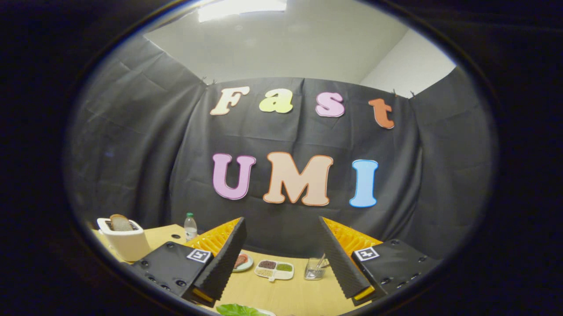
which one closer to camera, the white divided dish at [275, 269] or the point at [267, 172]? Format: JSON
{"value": "white divided dish at [275, 269]"}
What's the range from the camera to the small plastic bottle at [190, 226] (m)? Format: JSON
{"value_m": 0.496}
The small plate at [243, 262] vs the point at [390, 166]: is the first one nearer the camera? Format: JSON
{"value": true}
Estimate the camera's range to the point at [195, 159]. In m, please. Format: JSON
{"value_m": 0.884}
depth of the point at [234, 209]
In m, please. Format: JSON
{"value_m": 0.768}
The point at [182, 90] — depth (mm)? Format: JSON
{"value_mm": 928}
